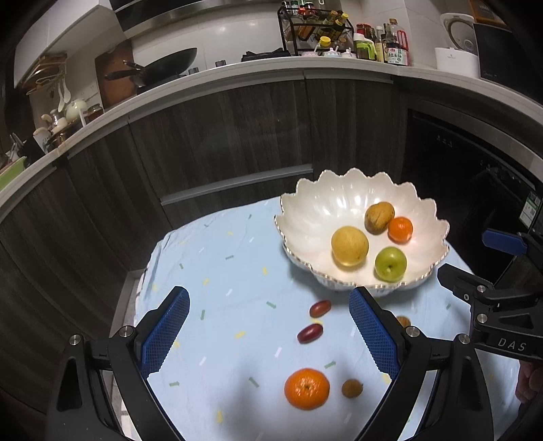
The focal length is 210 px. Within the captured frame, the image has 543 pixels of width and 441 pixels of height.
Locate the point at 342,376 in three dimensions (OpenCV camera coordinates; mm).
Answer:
(83, 166, 186)

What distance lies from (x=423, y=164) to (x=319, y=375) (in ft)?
2.545

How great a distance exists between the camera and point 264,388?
0.188 meters

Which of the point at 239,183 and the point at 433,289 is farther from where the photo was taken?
the point at 239,183

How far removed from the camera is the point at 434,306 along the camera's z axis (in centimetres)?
21.5

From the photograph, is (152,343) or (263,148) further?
(263,148)

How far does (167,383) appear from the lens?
190 millimetres

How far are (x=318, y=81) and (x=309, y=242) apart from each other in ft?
1.762

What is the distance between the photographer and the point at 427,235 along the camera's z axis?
27.9 centimetres

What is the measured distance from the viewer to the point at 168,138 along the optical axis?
0.577m

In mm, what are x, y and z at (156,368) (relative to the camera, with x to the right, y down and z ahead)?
(-46, 56, 62)

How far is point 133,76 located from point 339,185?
875 mm

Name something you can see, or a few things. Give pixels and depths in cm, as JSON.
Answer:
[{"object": "tablecloth", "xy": [217, 271], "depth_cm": 33.3}, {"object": "green apple", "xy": [390, 264], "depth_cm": 24.2}, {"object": "small brown fruit", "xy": [352, 387], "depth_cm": 15.9}, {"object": "kitchen counter", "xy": [271, 66], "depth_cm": 46.9}, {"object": "yellow fruit", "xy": [349, 246], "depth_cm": 26.8}, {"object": "white scalloped bowl", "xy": [305, 217], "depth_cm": 37.4}]

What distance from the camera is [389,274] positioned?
0.799 feet

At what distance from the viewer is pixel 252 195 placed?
30.11 inches

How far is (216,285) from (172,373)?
0.153 m

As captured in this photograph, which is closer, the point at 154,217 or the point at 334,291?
the point at 334,291

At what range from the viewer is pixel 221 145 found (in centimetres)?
62.8
